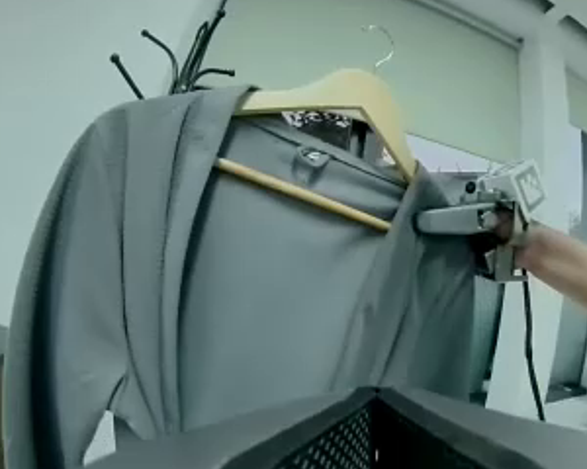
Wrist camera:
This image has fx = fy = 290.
> Tell me how far into the scene the point at 245,6 sits, measured from the camera.
a. 706 mm
b. 424 mm
c. 1954 mm
d. 1174 mm
d.
> Tell me how far into the scene the point at 308,184 sits, measured from the camera.
a. 306 mm
b. 467 mm
c. 201 mm
a.
> Tell me how far into the scene the point at 550,208 sits, measured from the camera.
a. 998 mm
b. 549 mm
a.
